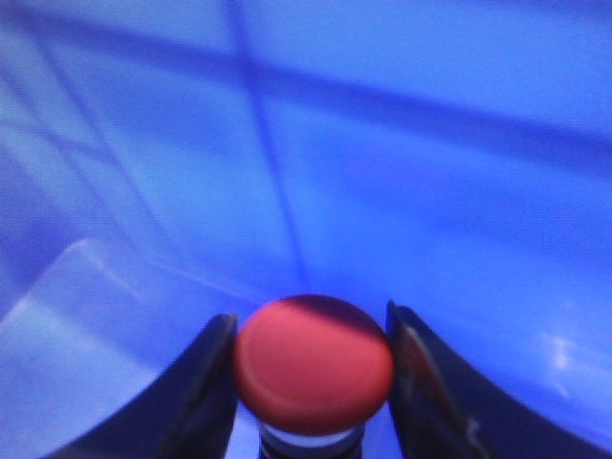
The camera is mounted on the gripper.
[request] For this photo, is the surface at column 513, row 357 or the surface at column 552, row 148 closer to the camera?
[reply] The surface at column 552, row 148
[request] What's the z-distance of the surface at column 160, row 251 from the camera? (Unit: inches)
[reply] 7.7 inches
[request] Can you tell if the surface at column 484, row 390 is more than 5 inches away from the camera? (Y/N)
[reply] N
